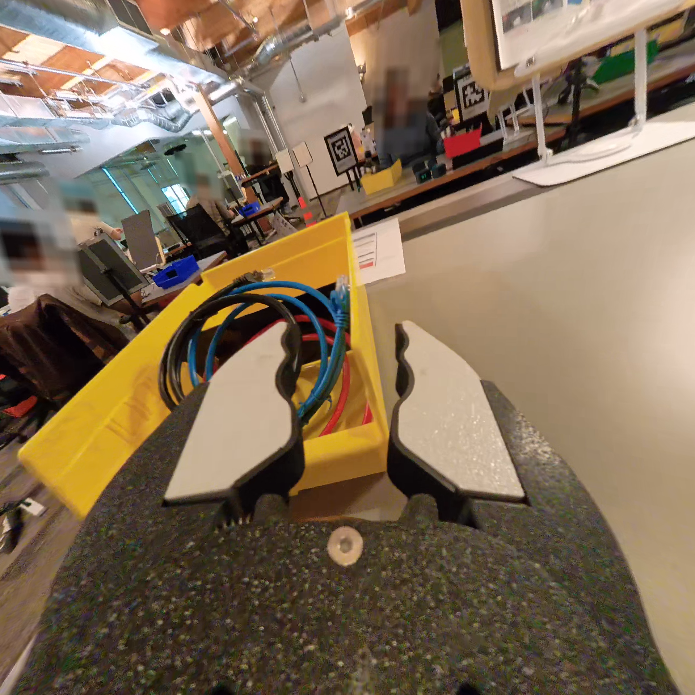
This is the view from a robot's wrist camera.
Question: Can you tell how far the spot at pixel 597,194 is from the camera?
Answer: 38.3 centimetres

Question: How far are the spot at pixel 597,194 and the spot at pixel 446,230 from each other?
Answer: 19.2 centimetres

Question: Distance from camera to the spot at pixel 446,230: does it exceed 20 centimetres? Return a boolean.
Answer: true

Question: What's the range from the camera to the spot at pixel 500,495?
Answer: 6.1 centimetres

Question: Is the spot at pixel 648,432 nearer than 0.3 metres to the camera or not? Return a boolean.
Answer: true

